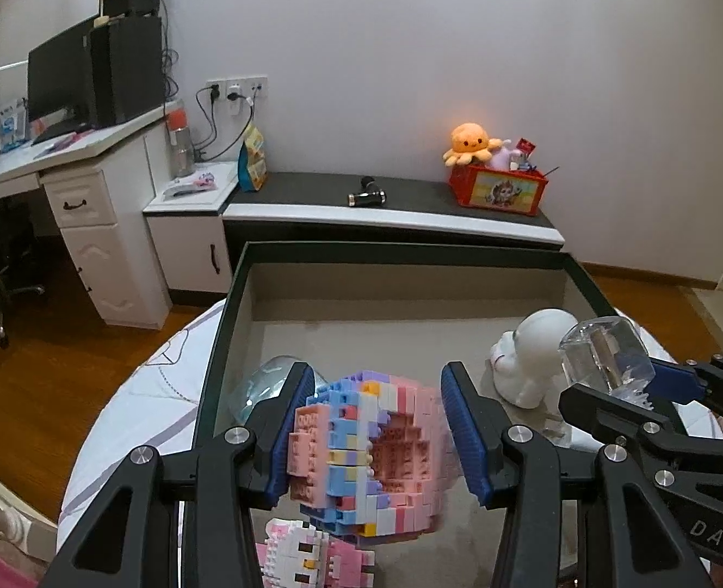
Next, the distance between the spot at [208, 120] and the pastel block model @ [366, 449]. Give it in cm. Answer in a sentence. Between the spot at [208, 120] and the pastel block model @ [366, 449], the distance is 137.6 cm.
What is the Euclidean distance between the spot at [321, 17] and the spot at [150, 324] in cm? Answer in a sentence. The 3D distance between the spot at [321, 17] and the spot at [150, 324] comes to 128.0 cm.
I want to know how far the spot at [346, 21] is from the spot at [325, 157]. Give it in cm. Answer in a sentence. The real-world distance between the spot at [346, 21] and the spot at [325, 157] is approximately 54.5 cm.
